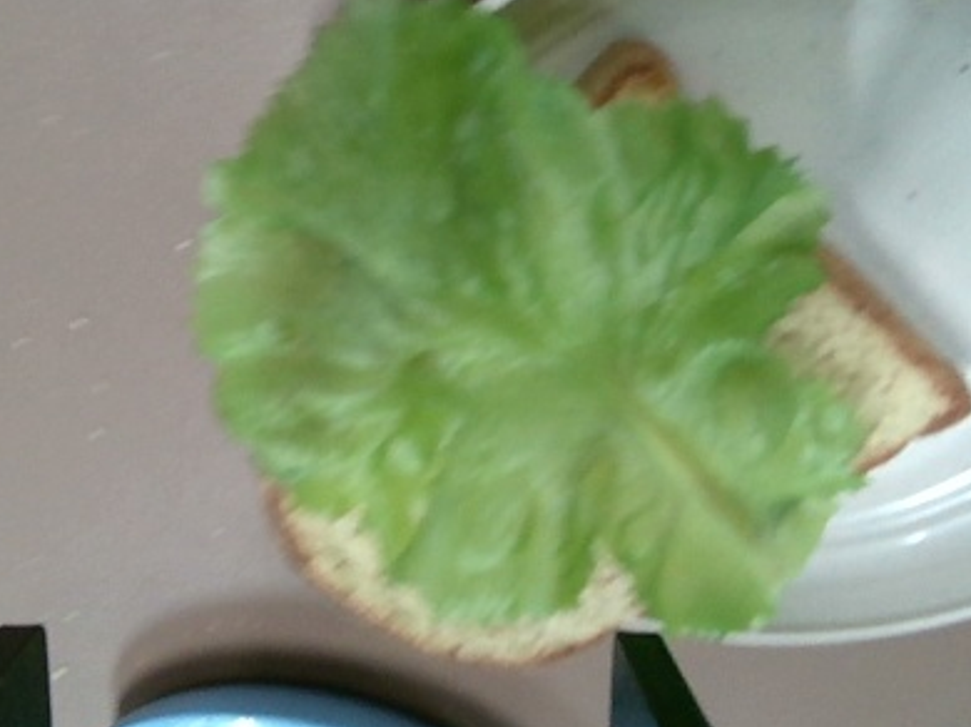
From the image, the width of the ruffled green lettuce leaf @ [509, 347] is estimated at 10.4cm.
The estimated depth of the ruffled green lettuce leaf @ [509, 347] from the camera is 13.1cm.
